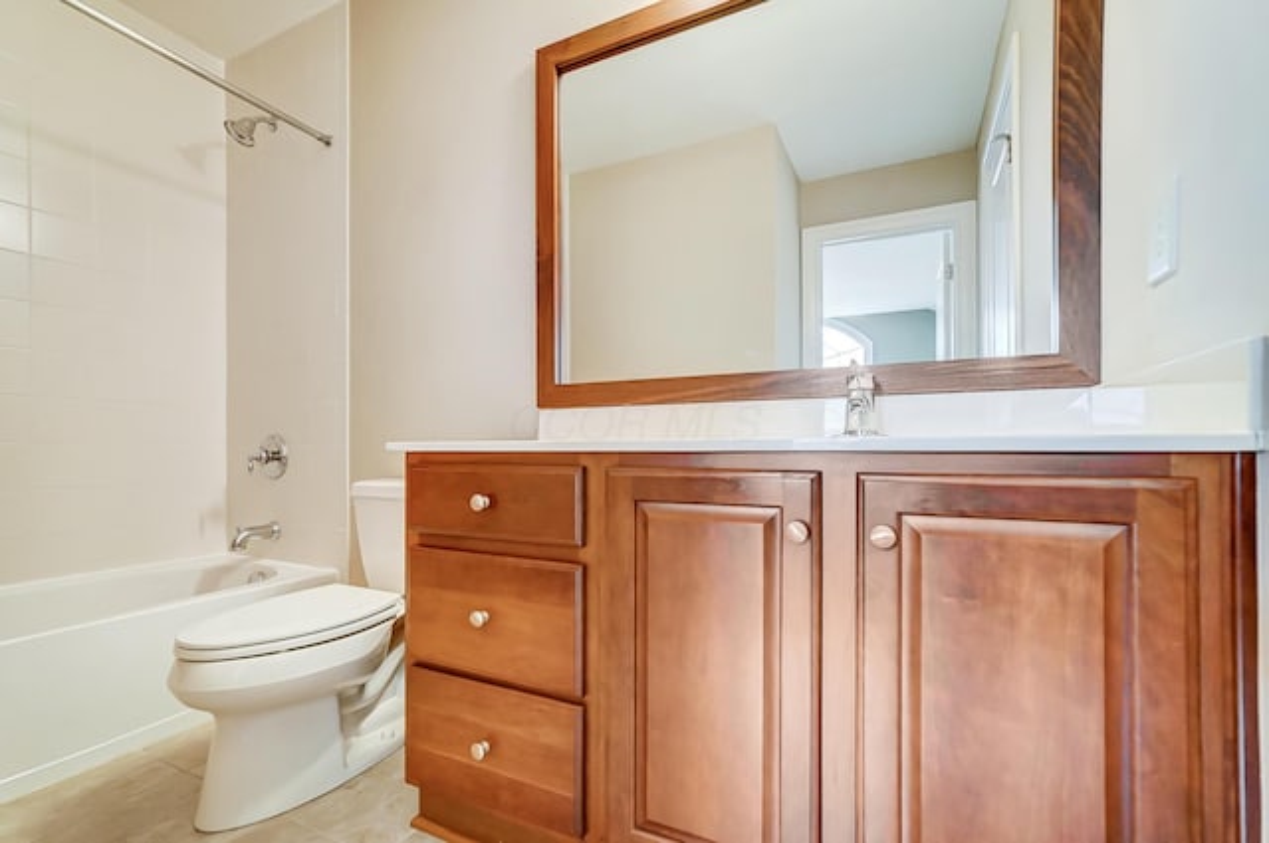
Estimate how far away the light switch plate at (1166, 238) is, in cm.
79.6
